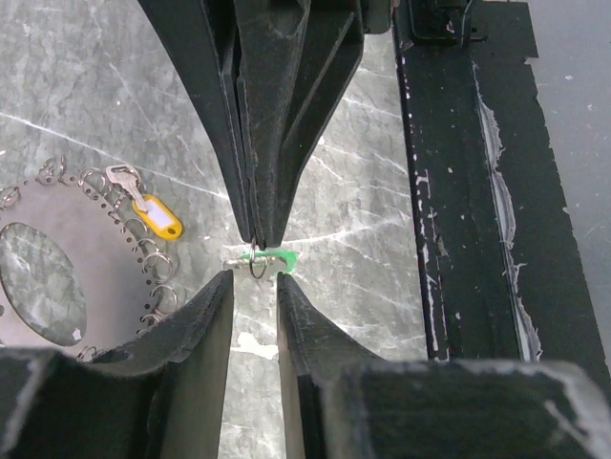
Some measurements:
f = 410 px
[request] Depth check: which is nearer the camera, pixel (x=474, y=331) or pixel (x=364, y=113)?
A: pixel (x=474, y=331) B: pixel (x=364, y=113)
[reply] A
[request] Would you say pixel (x=163, y=87) or pixel (x=163, y=323) is farther from the camera?
A: pixel (x=163, y=87) B: pixel (x=163, y=323)
[reply] A
[request] How far does the camera sit from pixel (x=535, y=322)?
A: 21.4 cm B: 30.6 cm
[reply] B
[request] Please estimate how far pixel (x=474, y=331) lies from pixel (x=547, y=135).
A: 18.1 cm B: 114.3 cm C: 61.8 cm D: 33.4 cm
[reply] A
